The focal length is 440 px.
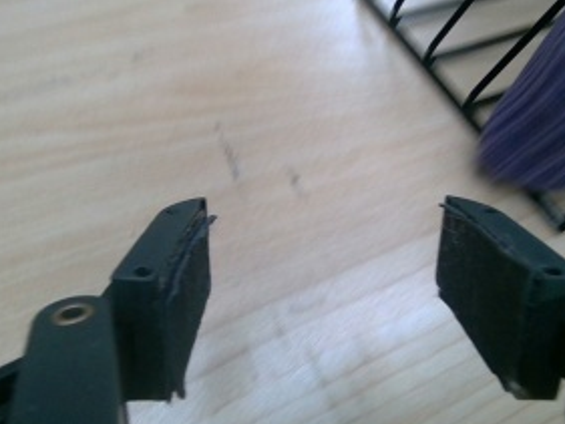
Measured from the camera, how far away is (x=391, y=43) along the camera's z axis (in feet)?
0.71

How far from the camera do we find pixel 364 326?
0.496ft

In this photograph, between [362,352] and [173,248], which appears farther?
[362,352]

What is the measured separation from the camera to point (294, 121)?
0.631 ft

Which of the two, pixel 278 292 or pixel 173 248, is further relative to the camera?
pixel 278 292

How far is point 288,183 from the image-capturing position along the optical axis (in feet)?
0.58

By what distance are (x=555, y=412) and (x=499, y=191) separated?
8.3 centimetres

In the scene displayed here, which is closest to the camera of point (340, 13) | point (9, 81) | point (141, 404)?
point (141, 404)

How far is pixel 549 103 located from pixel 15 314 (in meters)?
0.19

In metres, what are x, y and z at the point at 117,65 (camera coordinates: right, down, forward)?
(-0.078, -0.070, 0.205)

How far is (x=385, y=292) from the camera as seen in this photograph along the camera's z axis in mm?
158

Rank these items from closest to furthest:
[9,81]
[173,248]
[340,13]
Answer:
[173,248] → [9,81] → [340,13]

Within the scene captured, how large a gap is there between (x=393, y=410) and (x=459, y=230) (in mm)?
76

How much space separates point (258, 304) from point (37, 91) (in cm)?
14.1

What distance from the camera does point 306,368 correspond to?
0.14 meters

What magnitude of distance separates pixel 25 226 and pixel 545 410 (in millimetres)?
192

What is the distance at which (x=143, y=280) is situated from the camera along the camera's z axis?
0.07 m

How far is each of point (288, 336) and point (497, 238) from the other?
0.284 feet

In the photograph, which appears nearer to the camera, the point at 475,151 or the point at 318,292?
the point at 318,292

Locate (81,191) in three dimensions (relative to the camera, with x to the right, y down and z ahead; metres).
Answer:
(-0.080, -0.008, 0.172)

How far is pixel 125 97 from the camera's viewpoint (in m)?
0.20

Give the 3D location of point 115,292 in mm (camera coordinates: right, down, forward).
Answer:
(-27, 13, 70)

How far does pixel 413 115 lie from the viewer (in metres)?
0.20
